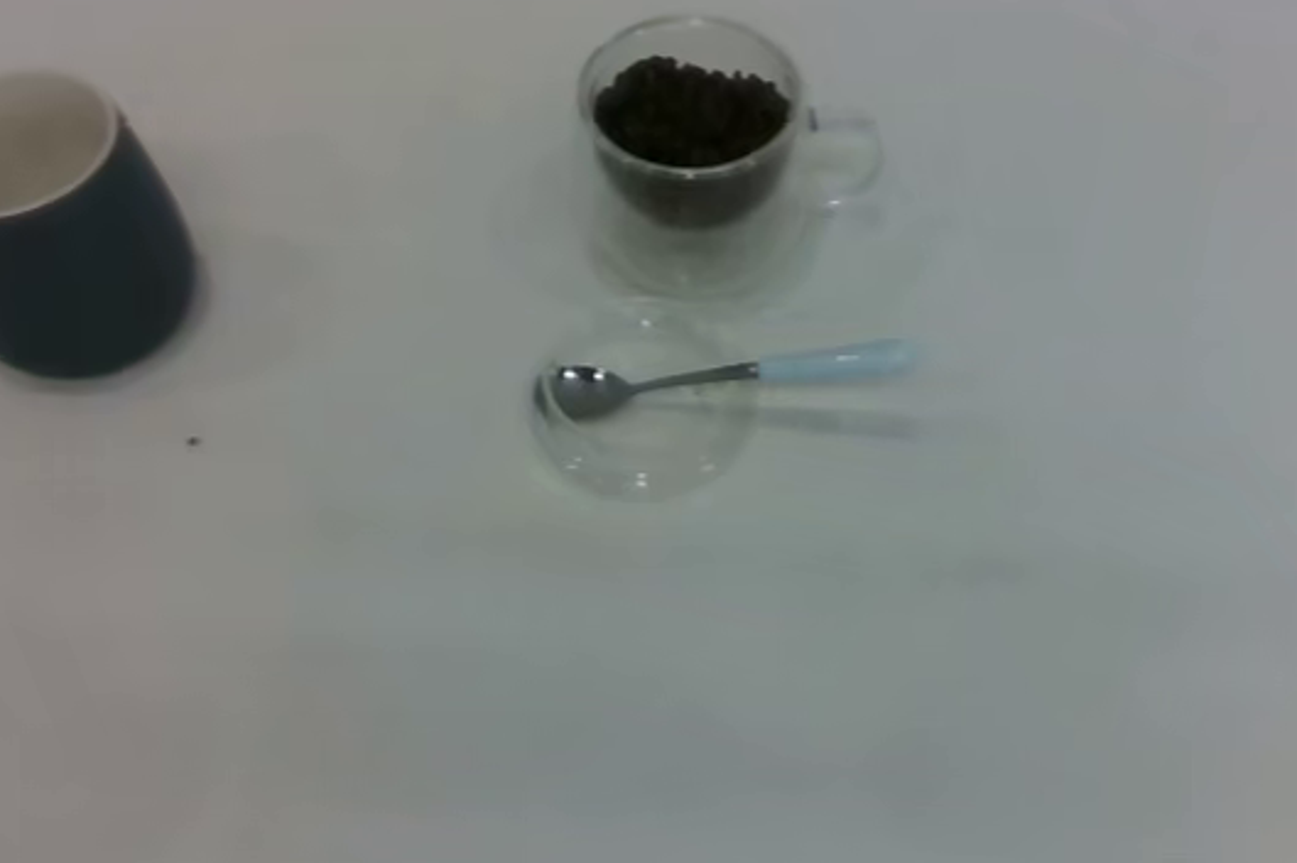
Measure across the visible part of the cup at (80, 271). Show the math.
Real size ≈ 10.9 cm
Edges: (80, 82), (80, 376)
Size in pixels = 376 − 82 = 294 px
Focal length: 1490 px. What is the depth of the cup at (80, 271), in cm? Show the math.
Depth = focal length × real size / size in pixels = 1490 × 10.9 / 294 = 55.2 cm
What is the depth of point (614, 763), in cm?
50.8
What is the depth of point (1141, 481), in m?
0.570
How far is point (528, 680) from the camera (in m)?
0.523
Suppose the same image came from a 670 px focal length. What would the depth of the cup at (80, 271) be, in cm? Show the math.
Depth = focal length × real size / size in pixels = 670 × 10.9 / 294 = 24.8 cm
